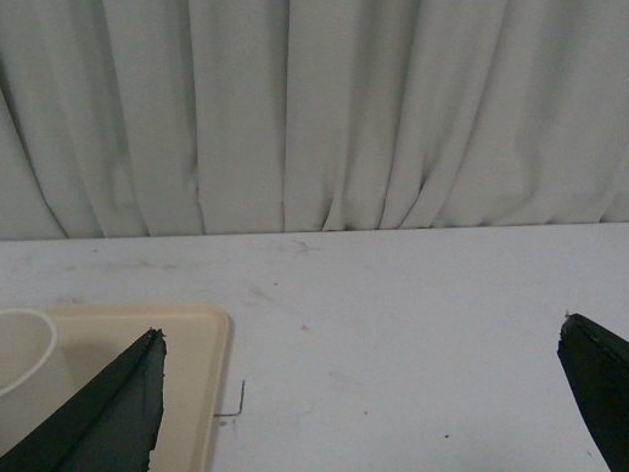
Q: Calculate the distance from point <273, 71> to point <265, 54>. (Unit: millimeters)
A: roughly 18 mm
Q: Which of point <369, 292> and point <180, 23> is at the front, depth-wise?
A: point <180, 23>
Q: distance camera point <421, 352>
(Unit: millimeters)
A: roughly 448 mm
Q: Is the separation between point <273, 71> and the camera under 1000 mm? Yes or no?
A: yes
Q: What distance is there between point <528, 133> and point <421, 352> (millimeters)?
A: roughly 281 mm
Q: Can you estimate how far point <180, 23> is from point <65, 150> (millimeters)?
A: roughly 198 mm
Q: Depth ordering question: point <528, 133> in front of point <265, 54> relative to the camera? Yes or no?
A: no
